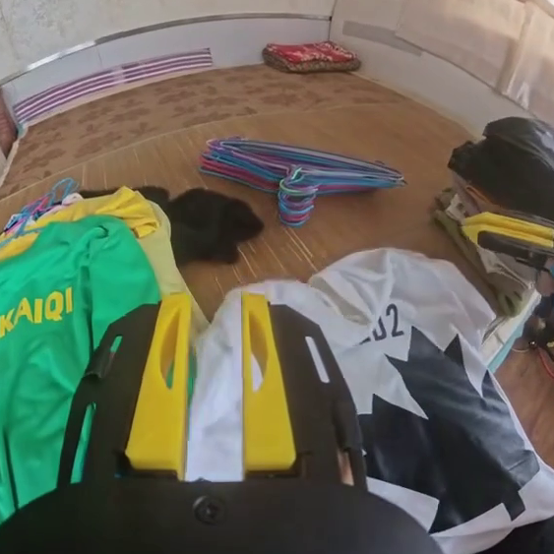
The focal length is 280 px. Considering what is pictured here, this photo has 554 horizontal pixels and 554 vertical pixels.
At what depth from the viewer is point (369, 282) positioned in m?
0.567

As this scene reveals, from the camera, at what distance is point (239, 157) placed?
748mm

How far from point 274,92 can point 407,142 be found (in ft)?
2.668

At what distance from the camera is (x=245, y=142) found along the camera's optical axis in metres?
0.782

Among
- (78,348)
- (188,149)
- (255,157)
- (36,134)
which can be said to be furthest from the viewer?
(36,134)

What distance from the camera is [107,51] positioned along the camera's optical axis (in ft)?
4.411

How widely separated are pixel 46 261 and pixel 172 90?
160.5cm

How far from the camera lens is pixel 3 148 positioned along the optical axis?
3.461 ft

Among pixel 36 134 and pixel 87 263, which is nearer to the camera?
pixel 87 263

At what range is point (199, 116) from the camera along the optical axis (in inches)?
46.02

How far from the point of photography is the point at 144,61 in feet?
5.039

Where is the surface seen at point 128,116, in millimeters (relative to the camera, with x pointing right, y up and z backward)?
(-762, 892, -1220)

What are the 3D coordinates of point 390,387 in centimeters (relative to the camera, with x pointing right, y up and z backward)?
(20.2, -18.5, -44.7)

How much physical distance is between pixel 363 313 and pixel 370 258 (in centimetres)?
14.5

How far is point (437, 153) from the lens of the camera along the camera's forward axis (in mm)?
1100

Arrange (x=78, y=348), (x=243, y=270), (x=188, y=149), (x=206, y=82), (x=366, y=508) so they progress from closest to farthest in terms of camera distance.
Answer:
(x=366, y=508) → (x=78, y=348) → (x=243, y=270) → (x=188, y=149) → (x=206, y=82)

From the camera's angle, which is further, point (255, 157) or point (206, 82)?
point (206, 82)

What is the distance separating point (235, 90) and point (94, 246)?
1.489 metres

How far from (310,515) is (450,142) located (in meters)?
1.645

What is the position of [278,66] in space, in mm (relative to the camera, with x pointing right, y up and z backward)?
(90, 1626, -1828)

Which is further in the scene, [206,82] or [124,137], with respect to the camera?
[206,82]

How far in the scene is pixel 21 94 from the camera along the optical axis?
115.5 cm

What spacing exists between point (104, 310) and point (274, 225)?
44.7 cm
